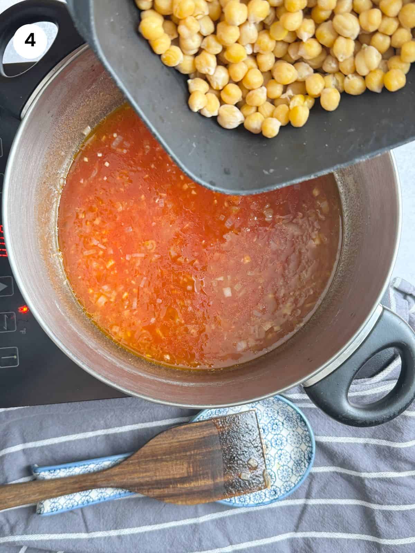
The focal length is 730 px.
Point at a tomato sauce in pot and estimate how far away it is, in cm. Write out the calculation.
Pixel: (191, 251)
Endpoints: (60, 205), (321, 298)
Size in the image = √((321 - 60)² + (298 - 205)²) = 277 px
Physical size ≈ 21.0 cm
Depth = focal length · physical size / size in the image = 730 · 21.0 / 277 = 55.3 cm
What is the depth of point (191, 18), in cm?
45.9
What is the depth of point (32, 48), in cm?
62.2
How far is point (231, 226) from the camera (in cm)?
54.5
